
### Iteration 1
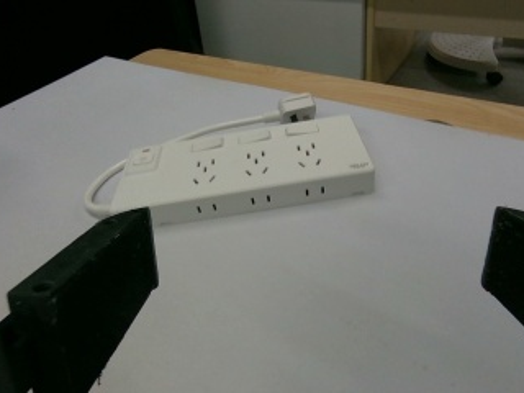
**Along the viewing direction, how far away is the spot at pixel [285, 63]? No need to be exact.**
1.68 m

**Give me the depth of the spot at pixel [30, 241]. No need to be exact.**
0.31 m

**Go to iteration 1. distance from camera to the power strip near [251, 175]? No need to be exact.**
0.29 m


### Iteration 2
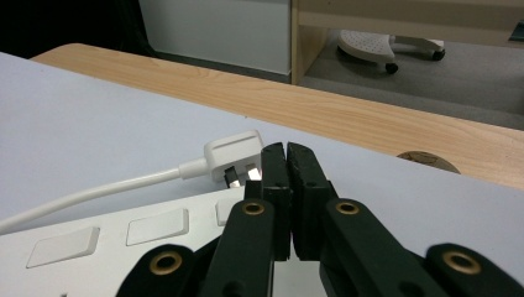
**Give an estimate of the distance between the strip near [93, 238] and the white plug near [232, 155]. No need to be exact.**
0.08 m

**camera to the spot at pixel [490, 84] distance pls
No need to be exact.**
1.38 m

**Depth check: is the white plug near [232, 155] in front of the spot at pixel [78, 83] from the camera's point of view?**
Yes


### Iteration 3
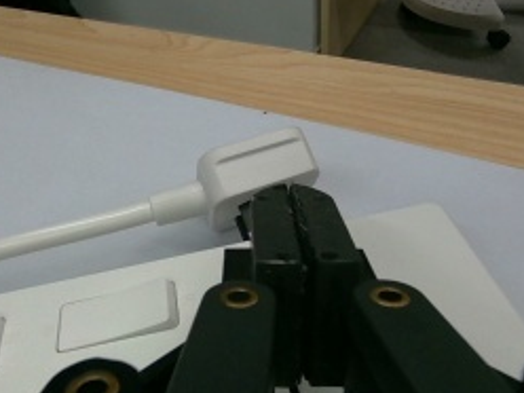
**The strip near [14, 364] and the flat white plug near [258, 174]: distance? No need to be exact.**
0.08 m

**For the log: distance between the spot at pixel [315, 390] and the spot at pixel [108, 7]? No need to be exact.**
1.70 m

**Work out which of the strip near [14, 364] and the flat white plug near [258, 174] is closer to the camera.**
The strip

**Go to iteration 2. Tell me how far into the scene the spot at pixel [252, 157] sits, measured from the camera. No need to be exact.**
0.16 m


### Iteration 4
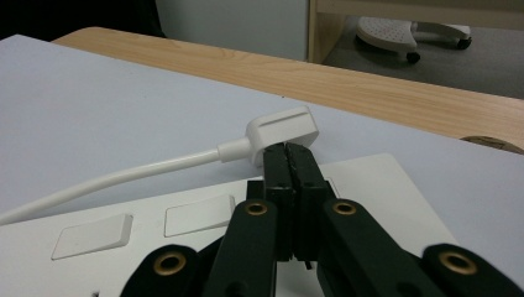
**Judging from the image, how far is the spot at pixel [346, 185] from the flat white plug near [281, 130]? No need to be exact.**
0.04 m

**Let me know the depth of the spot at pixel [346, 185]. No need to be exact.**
0.12 m

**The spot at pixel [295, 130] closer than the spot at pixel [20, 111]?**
Yes

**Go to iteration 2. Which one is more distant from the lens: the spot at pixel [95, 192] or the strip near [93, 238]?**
The spot at pixel [95, 192]

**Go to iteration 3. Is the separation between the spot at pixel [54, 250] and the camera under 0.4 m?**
Yes

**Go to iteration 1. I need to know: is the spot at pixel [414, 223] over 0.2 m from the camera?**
Yes

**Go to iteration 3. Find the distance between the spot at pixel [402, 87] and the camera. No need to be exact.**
0.26 m

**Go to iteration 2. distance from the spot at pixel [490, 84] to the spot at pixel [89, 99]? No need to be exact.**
1.78 m

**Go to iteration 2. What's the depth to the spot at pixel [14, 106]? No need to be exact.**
0.27 m

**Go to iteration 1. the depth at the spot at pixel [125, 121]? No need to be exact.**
0.45 m

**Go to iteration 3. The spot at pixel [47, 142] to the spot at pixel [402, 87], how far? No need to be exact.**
0.19 m

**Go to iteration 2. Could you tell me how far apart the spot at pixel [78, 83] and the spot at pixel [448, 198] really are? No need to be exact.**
0.36 m

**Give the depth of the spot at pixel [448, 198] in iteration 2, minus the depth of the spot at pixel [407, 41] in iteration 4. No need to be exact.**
-1.24 m

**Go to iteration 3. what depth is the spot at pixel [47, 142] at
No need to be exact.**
0.21 m

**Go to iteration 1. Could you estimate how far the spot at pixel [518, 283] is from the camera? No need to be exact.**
0.08 m

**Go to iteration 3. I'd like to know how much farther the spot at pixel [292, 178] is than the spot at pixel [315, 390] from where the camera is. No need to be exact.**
0.04 m

